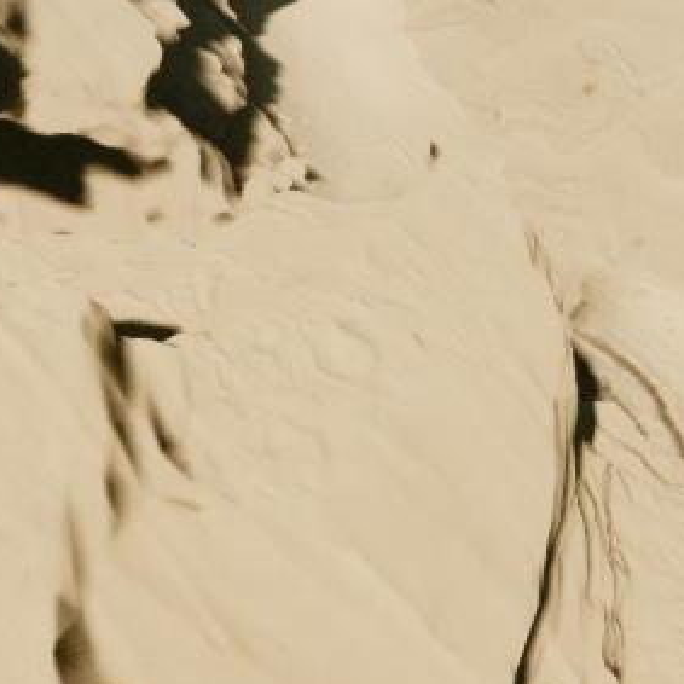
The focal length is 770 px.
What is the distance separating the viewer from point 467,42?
3640 centimetres

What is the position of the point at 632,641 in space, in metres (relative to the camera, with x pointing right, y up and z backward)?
(4.82, -4.87, -13.47)

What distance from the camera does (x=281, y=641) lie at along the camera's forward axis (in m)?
8.81

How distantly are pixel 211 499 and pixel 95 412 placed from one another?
1.69 meters

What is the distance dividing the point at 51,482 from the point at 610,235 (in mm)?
26721

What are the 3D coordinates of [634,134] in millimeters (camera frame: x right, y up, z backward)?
(11754, 8452, -30126)

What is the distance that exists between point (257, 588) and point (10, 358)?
3.68m

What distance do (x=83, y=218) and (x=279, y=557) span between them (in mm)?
18200

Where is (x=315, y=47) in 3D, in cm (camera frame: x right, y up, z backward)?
(-137, 1537, -3846)

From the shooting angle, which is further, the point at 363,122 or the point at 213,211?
the point at 363,122

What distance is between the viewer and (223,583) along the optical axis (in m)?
8.70

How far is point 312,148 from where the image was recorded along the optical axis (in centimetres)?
3187

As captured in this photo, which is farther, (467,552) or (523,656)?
(523,656)

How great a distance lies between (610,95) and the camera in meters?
30.7

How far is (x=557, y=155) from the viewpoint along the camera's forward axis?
32.6 metres

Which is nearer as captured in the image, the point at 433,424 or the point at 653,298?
the point at 433,424

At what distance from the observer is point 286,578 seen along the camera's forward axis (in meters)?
9.10

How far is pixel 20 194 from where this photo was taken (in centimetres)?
2418

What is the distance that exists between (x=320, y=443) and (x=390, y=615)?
209 centimetres

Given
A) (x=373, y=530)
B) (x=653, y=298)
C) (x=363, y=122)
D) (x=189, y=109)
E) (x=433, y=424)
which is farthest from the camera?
(x=363, y=122)

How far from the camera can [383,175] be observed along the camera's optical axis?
101 feet

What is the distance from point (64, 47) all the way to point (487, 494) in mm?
17697

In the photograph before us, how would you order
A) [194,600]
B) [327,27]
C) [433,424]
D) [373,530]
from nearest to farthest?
[194,600], [373,530], [433,424], [327,27]
